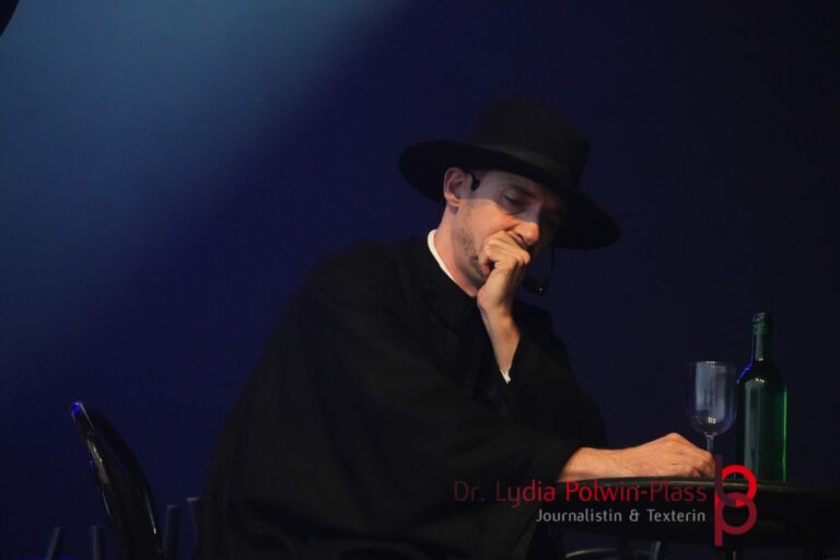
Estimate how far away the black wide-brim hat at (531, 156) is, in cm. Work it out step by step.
Endpoints: (402, 153), (621, 233)
Actual size ≈ 35.6 cm
Apparent size = sqrt((621 - 402)^2 + (233 - 153)^2) = 233 px
Focal length ≈ 4850 px
Distance from the camera = focal length * actual size / apparent size = 4850 * 35.6 / 233 = 741.0 cm
